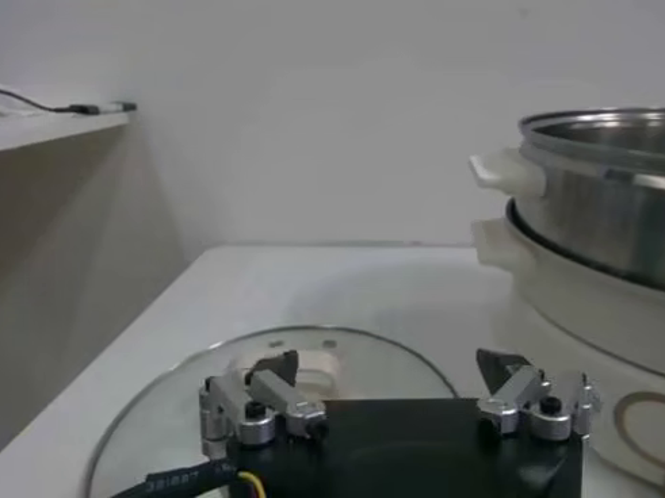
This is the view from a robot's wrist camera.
Checking: how far is pixel (199, 146) from my camera right now?
=> 673 mm
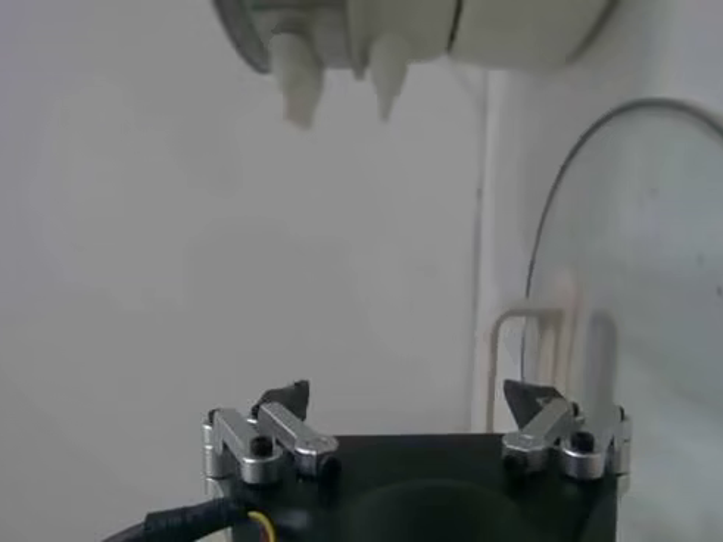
Checking: how far is pixel (62, 56) from my camera right now?
=> 630 mm
